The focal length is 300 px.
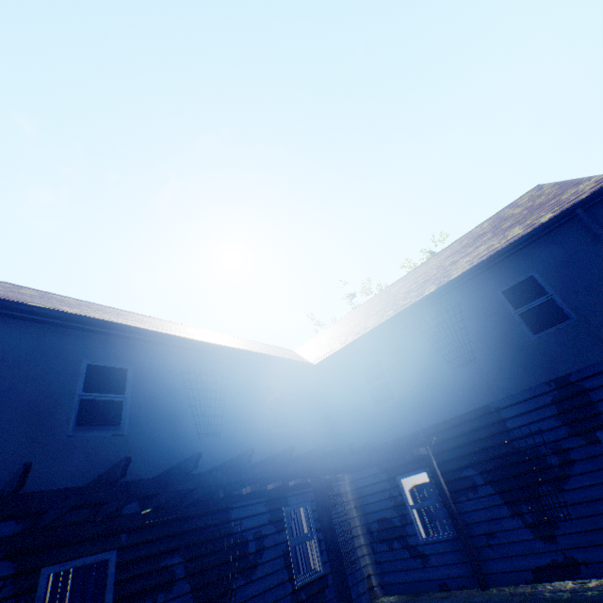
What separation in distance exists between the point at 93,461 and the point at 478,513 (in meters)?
8.73

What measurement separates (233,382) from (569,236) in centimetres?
988

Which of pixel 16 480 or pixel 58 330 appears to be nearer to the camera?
pixel 16 480

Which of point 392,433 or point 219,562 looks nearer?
point 219,562

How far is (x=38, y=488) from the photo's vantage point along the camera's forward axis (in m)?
4.99

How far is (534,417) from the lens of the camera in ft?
23.6

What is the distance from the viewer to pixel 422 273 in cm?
1332

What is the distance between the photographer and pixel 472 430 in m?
7.98

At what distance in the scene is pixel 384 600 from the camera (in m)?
7.95

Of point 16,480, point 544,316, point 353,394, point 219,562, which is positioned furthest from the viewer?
point 544,316

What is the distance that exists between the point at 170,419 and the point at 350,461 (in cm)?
426

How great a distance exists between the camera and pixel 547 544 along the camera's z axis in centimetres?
646

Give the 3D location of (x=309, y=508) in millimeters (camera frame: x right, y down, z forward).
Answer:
(225, 5820, 8484)

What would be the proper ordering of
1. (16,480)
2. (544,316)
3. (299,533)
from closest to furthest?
1. (16,480)
2. (299,533)
3. (544,316)

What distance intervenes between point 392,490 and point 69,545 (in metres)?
7.80

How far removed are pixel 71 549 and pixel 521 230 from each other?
1236cm

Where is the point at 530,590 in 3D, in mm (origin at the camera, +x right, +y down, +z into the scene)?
(4699, 5915, 6176)

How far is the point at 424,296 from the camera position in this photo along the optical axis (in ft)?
31.0

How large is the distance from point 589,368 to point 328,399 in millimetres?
7498

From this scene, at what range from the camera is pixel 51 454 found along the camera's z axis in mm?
5332

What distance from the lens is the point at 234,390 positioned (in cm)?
890

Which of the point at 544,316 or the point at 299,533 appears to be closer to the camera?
the point at 299,533

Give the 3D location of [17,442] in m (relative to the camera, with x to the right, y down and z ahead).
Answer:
(-4.82, 2.39, 5.12)
